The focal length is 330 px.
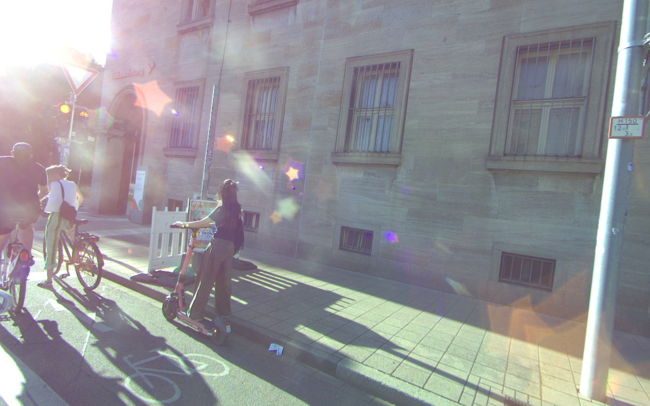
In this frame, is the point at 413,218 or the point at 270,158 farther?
the point at 270,158

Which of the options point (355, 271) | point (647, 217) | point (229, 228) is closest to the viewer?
point (229, 228)

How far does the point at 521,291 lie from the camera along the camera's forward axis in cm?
584

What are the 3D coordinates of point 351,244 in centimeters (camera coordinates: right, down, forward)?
(59, 74, 785)

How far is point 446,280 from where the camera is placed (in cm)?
649

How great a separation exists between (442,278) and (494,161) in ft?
7.63

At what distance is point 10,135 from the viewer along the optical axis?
33.2 metres

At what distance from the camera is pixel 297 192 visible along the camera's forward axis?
27.7ft

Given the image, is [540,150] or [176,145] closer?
[540,150]

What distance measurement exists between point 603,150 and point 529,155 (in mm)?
1012

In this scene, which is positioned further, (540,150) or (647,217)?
(540,150)

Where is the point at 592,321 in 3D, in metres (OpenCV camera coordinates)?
(4.23, 1.68, 5.31)

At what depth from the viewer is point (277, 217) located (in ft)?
28.8

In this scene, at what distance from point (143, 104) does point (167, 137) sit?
2058mm

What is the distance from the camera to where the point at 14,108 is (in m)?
32.4

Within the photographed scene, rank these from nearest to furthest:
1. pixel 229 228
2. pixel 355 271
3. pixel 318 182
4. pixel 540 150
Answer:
pixel 229 228 → pixel 540 150 → pixel 355 271 → pixel 318 182

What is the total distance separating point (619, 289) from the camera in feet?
10.1

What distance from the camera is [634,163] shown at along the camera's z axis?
3040mm

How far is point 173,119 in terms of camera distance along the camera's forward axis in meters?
11.3

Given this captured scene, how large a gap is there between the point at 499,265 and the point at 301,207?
4.57 meters

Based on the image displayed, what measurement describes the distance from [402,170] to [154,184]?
892cm

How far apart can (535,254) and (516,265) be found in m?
0.38

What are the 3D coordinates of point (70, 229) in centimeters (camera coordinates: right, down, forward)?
(-368, 24, 480)
